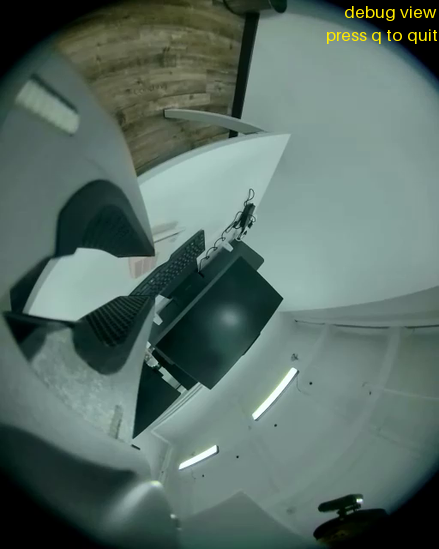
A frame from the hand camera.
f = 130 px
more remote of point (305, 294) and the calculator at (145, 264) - point (305, 294)
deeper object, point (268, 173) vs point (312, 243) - point (312, 243)
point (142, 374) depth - 0.668m
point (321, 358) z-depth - 1.787m
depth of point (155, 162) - 0.153m
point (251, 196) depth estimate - 0.521m
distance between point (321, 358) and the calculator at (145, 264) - 3.003m
